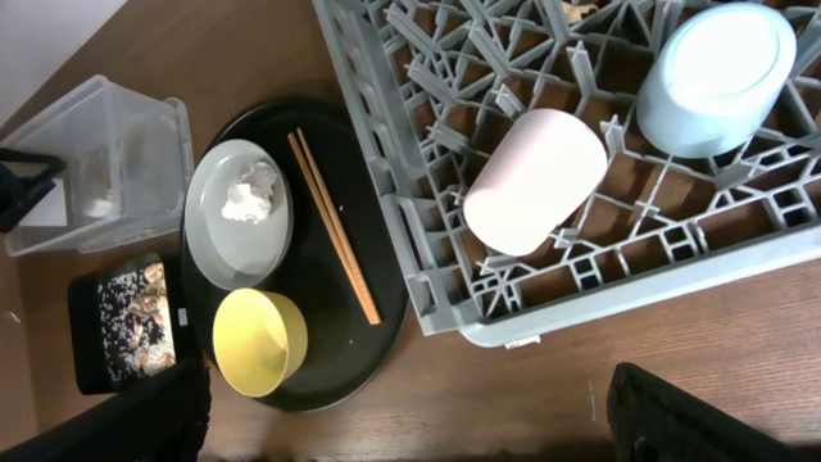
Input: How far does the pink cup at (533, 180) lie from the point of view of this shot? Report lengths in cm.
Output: Approximately 26.6 centimeters.
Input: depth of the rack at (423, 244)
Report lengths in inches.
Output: Approximately 13.3 inches.
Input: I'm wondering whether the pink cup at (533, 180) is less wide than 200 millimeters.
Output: Yep.
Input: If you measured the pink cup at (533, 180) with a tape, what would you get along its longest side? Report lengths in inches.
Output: Approximately 4.1 inches.
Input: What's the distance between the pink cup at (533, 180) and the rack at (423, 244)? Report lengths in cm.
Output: Approximately 10.7 centimeters.
